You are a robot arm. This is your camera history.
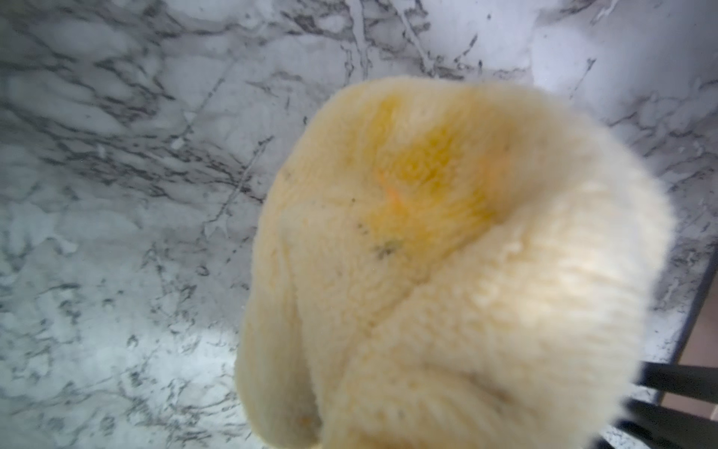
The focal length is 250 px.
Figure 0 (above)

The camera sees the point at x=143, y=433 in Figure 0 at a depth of 11 cm.
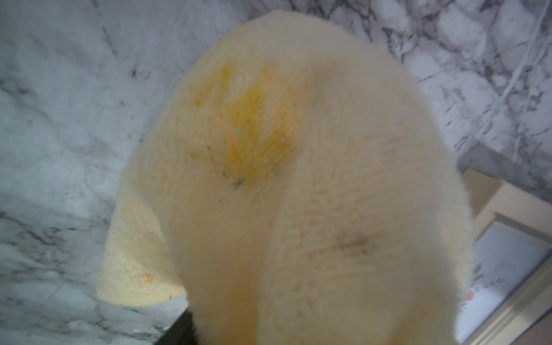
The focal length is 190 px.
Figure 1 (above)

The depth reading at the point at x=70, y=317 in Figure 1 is 13 cm.
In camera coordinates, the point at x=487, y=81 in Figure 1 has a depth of 11 cm.
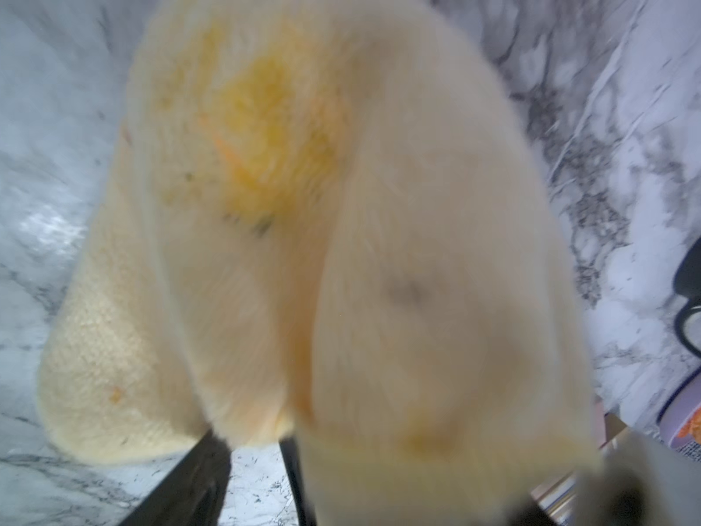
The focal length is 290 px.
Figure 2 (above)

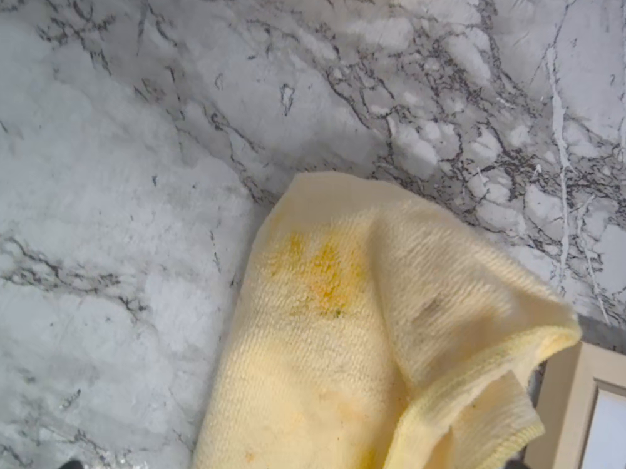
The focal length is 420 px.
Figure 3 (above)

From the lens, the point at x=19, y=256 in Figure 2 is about 10 cm away.
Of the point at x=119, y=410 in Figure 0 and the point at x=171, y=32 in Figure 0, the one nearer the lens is the point at x=171, y=32 in Figure 0.
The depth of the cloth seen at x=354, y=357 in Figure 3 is 19 cm.
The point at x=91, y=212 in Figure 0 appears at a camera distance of 9 cm.
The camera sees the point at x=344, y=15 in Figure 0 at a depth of 9 cm.
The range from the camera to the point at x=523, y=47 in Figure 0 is 10 cm.
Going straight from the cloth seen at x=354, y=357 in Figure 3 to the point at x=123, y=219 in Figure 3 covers 13 cm.
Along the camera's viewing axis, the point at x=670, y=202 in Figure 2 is 24 cm out.
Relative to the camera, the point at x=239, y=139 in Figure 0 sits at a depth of 9 cm.
